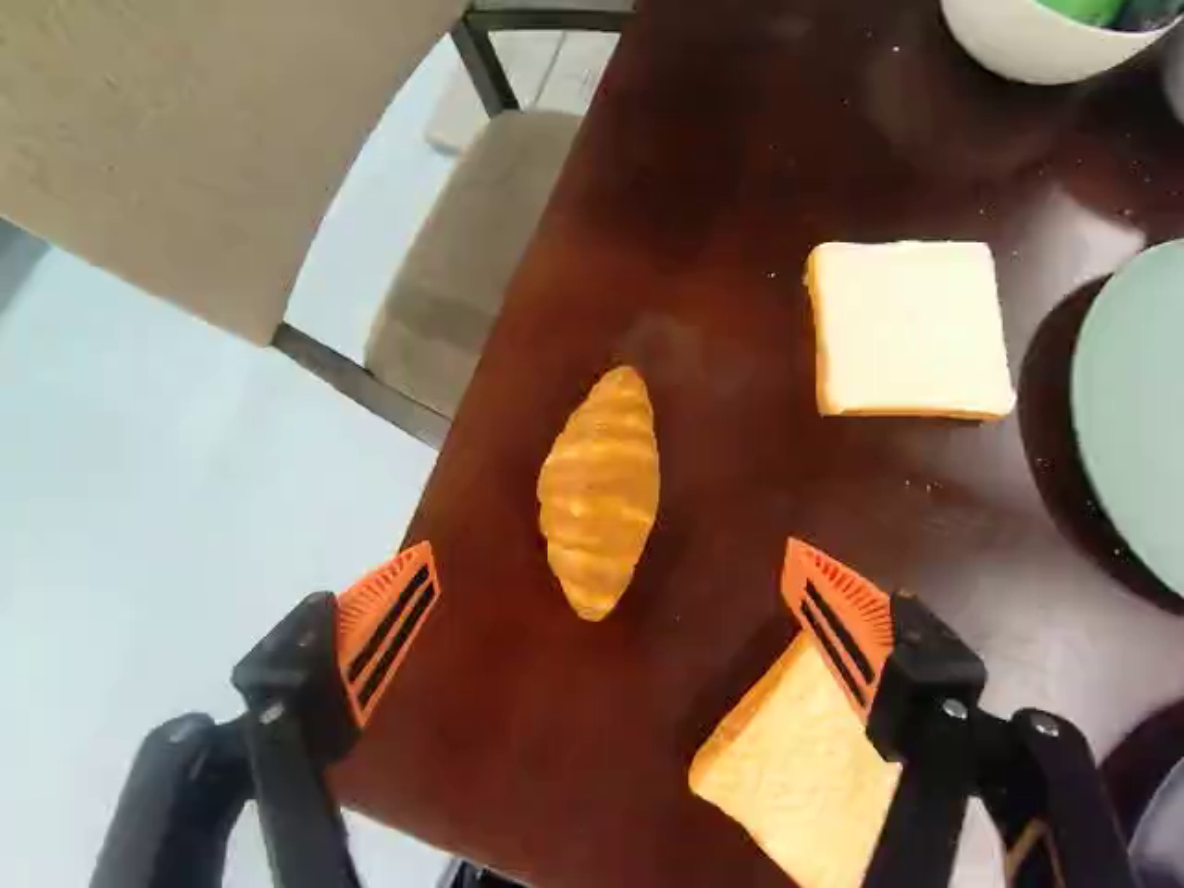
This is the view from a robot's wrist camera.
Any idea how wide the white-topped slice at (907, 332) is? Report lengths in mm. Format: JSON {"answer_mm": 116}
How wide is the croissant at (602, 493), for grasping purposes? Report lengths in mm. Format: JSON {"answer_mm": 67}
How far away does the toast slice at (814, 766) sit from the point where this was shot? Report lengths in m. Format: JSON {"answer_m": 0.232}
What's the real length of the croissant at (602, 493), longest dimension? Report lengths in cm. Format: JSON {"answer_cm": 13.5}
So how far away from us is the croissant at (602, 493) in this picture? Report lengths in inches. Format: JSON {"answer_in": 9.0}
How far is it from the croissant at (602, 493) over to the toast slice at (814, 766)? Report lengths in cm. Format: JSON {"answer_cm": 18.5}
